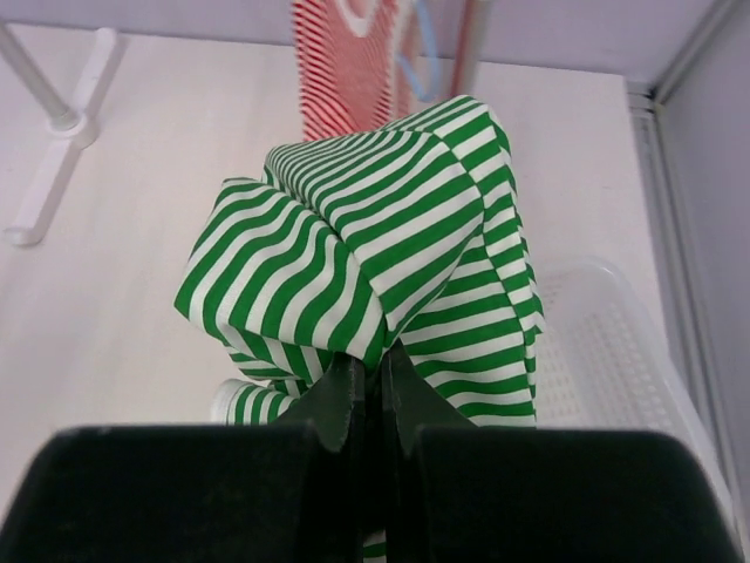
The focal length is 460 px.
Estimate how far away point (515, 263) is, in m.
0.144
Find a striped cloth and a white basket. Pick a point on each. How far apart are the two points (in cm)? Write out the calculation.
Striped cloth: at (379, 237), depth ≈ 12.8 cm
White basket: at (607, 374), depth ≈ 46.2 cm
Offset in the image plane ≈ 25.3 cm
Depth offset = 46.2 - 12.8 = 33.4 cm
Total distance = √(offset in the image plane² + depth offset²) = √(25.3² + 33.4²) = 41.9 cm
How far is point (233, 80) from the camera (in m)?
0.680
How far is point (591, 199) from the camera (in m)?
0.605
